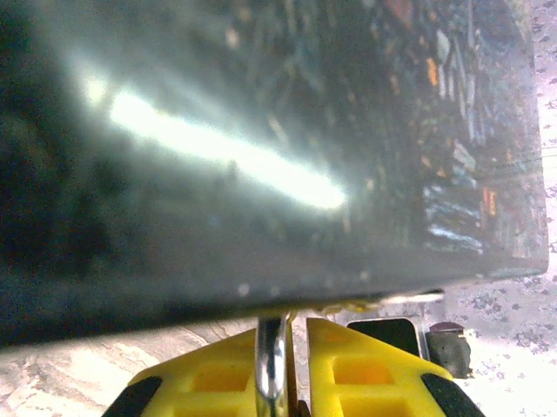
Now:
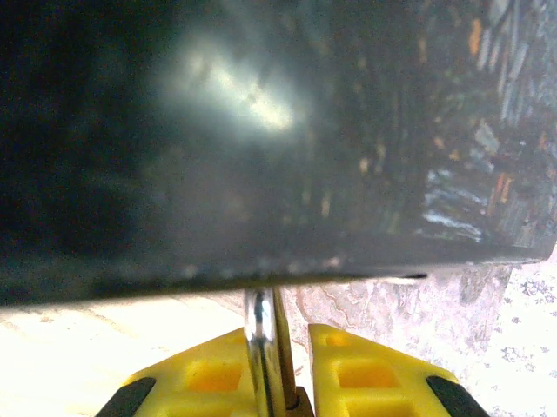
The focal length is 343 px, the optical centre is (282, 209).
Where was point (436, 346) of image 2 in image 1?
hidden
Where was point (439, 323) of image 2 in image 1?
hidden
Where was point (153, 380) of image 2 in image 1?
on the gripper
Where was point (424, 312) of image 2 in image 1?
hidden
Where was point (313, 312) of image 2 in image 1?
hidden
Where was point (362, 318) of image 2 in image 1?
hidden
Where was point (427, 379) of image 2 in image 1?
on the gripper
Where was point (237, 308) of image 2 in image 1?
hidden
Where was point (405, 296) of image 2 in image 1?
hidden
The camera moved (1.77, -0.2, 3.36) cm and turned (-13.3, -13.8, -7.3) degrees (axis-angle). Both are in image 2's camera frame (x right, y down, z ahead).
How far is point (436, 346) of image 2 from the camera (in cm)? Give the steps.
Same point in image 1: hidden, so can't triangulate
Depth by eye ≈ 33.1 cm
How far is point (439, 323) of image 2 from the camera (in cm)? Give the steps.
Same point in image 1: hidden, so can't triangulate
Depth by eye ≈ 32.6 cm
